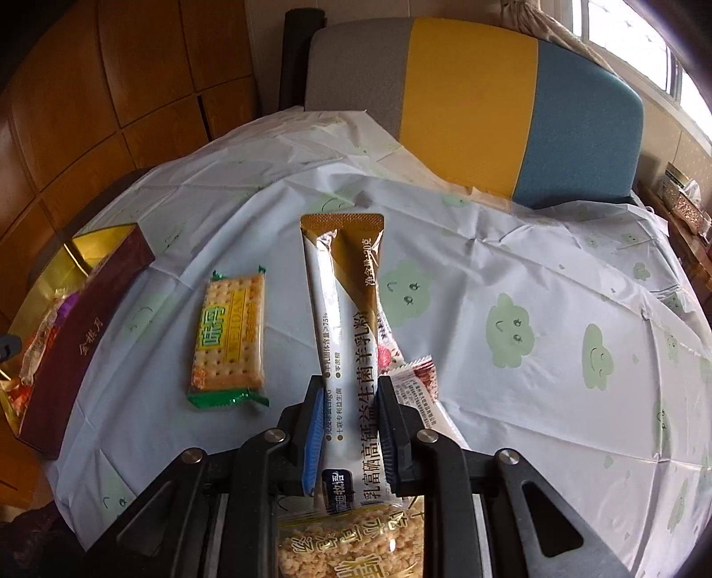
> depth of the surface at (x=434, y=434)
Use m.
The surface at (x=434, y=434) sits about 0.078 meters away.
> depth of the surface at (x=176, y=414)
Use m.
The surface at (x=176, y=414) sits about 0.152 meters away.
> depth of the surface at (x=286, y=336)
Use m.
The surface at (x=286, y=336) sits about 0.191 meters away.
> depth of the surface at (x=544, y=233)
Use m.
The surface at (x=544, y=233) sits about 0.259 meters away.
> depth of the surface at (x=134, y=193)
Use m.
The surface at (x=134, y=193) sits about 0.441 meters away.
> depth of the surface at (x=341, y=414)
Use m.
The surface at (x=341, y=414) sits about 0.106 meters away.
